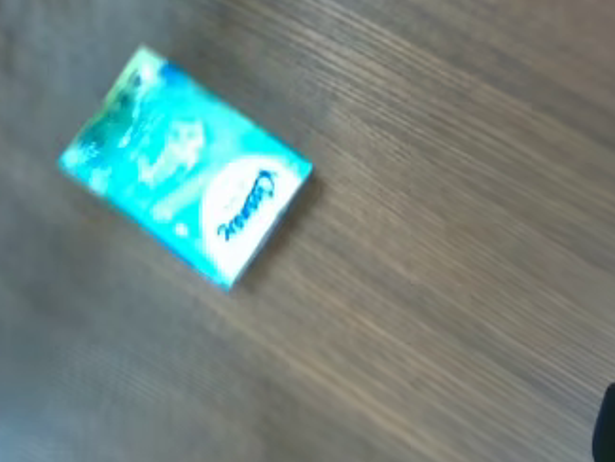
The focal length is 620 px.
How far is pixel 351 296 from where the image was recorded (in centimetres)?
23.5

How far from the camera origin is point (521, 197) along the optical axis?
23.6cm

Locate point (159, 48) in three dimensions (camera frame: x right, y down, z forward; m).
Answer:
(-0.057, -0.071, 0.233)

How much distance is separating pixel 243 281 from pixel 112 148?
69 millimetres

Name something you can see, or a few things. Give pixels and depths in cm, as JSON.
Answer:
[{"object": "teal tissue pack", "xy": [186, 190], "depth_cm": 20.7}]

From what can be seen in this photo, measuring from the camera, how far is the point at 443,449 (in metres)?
0.236

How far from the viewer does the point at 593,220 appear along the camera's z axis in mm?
237

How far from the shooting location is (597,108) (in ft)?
0.775

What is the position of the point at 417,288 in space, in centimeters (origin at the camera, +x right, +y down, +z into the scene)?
(4.2, 2.2, 23.5)

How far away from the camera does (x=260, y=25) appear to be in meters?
0.233

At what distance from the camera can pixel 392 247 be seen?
0.235 m

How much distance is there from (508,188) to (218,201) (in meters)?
0.111

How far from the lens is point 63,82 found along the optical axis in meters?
0.232

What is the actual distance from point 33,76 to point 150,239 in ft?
0.256

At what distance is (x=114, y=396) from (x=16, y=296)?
54mm
